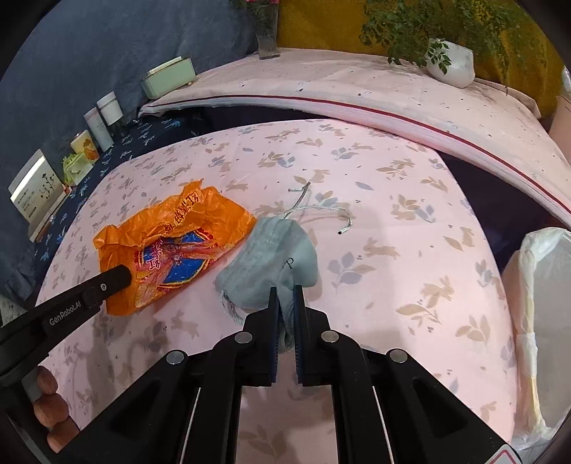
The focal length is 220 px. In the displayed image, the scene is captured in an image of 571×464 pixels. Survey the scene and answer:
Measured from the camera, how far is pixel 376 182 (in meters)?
0.210

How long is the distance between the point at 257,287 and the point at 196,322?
65 millimetres

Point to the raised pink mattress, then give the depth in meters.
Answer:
(357,93), 0.269 meters

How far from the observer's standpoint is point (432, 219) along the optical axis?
0.563ft

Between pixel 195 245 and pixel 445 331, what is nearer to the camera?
pixel 445 331

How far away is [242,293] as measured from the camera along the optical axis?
13.2 cm

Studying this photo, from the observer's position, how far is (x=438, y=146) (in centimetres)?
23.1

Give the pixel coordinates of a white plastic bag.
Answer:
(542, 303)

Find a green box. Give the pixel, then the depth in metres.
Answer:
(167, 78), 0.535 metres

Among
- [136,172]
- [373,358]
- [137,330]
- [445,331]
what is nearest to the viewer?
[373,358]

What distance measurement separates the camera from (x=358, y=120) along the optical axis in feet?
0.924

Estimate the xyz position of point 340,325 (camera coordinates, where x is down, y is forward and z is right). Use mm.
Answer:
(56, 136, 35)

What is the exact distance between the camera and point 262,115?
0.378 meters

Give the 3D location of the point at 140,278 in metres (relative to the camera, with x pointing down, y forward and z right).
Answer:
(0.031, 0.150, -0.120)

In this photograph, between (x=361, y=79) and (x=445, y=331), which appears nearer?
(x=445, y=331)

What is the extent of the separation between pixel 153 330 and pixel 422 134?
1.238 feet

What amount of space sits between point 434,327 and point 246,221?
0.168 m

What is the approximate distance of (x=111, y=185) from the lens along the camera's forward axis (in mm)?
340

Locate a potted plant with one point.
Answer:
(449,60)

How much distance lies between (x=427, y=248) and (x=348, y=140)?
179 millimetres

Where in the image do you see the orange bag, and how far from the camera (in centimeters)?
(171, 242), 16.3 centimeters

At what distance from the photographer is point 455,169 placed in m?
0.240
